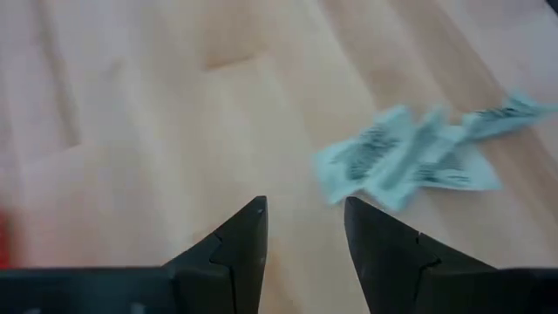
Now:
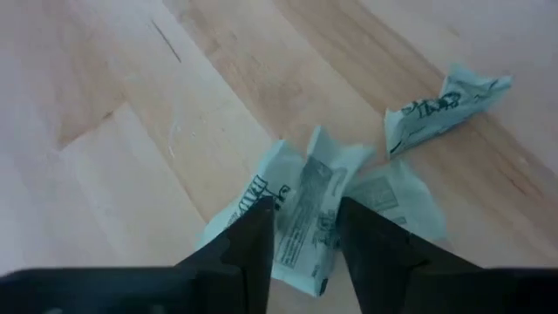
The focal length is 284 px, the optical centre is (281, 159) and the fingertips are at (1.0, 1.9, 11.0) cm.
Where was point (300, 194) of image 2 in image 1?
[410, 145]
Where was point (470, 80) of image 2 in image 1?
[524, 102]
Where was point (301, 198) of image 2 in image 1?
[409, 149]
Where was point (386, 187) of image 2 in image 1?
[456, 159]
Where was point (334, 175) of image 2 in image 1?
[437, 141]
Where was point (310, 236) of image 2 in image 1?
[408, 174]
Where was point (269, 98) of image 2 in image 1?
[378, 77]
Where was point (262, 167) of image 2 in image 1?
[384, 118]
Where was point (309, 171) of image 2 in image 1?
[422, 133]
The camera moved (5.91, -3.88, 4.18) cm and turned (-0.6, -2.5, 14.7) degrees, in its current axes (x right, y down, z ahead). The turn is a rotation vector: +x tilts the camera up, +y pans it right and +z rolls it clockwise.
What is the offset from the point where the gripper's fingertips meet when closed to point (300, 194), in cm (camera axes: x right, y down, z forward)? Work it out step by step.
In image 1: (410, 145)
Lens distortion: small
Corrected for the turn = (410, 145) rotated by (0.6, 2.5, -14.7) degrees = (417, 107)
Disparity in x = 417 - 300 = 117 px
Pixels from centre = 417 - 281 = 136 px
Depth = (focal length · move right - pixels from centre · move ahead) / disparity = (284 · 5.91 - 136 · 4.18) / 117 = (1678.44 - 568.48) / 117 = 1109.96 / 117 = 9.5 cm
Right of the camera = (x - centre x) · depth / focal length = (300 - 281) · 9.5 / 284 = 0.6 cm
Down from the camera = (y - centre y) · depth / focal length = (194 - 159) · 9.5 / 284 = 1.2 cm
Offset = (right, down, depth) - fingertips = (0.6, 1.2, 9.5) - (1.0, 1.9, 11.0) = (-0.4, -0.7, -1.5) cm
Would closing now pinch that exact spot? maybe
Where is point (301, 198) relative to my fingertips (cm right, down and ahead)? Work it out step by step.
In image 1: (409, 149)
Lens distortion: small
Corrected for the turn = (409, 149) rotated by (0.6, 2.5, -14.7) degrees = (417, 111)
Disparity in x = 417 - 301 = 116 px
Pixels from centre = 417 - 281 = 136 px
Depth = (focal length · move right - pixels from centre · move ahead) / disparity = (284 · 5.91 - 136 · 4.18) / 116 = (1678.44 - 568.48) / 116 = 1109.96 / 116 = 9.6 cm
Right of the camera = (x - centre x) · depth / focal length = (301 - 281) · 9.6 / 284 = 0.7 cm
Down from the camera = (y - centre y) · depth / focal length = (198 - 159) · 9.6 / 284 = 1.3 cm
Offset = (right, down, depth) - fingertips = (0.7, 1.3, 9.6) - (1.0, 1.9, 11.0) = (-0.3, -0.6, -1.4) cm
Would closing now pinch that exact spot? maybe
